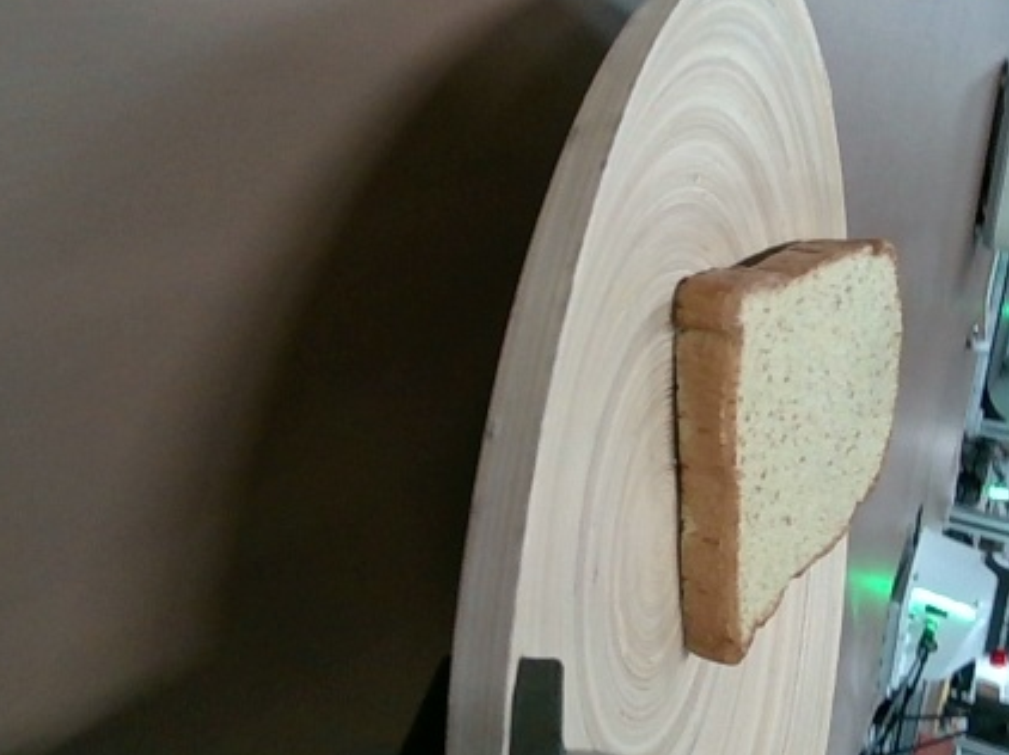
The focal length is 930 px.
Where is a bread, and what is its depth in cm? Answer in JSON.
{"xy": [787, 340], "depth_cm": 24.7}
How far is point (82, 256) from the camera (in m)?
0.12
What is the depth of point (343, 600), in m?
0.18
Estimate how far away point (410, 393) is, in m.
0.18
